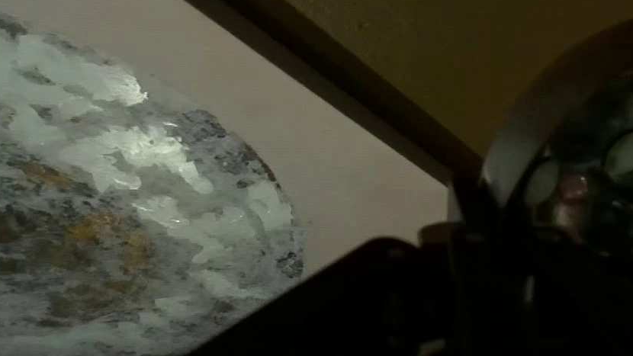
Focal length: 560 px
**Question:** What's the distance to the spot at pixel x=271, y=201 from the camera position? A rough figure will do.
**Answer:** The camera is 25 in from the spot at pixel x=271, y=201.

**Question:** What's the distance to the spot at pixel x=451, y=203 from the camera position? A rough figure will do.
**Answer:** The camera is 6 in from the spot at pixel x=451, y=203.

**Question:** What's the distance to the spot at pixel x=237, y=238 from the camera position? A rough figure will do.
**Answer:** The camera is 26 in from the spot at pixel x=237, y=238.

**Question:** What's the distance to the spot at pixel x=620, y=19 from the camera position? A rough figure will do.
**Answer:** The camera is 20 in from the spot at pixel x=620, y=19.

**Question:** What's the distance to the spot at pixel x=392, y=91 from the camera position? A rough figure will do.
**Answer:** The camera is 22 in from the spot at pixel x=392, y=91.

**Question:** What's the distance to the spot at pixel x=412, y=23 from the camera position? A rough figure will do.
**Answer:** The camera is 20 in from the spot at pixel x=412, y=23.

